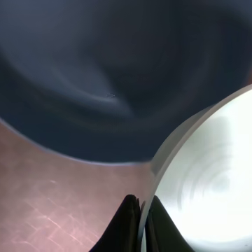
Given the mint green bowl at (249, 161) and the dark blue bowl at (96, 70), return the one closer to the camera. The mint green bowl
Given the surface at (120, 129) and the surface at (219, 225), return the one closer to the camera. The surface at (219, 225)
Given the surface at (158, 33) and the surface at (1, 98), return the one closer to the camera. The surface at (1, 98)
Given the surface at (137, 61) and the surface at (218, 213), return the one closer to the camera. The surface at (218, 213)
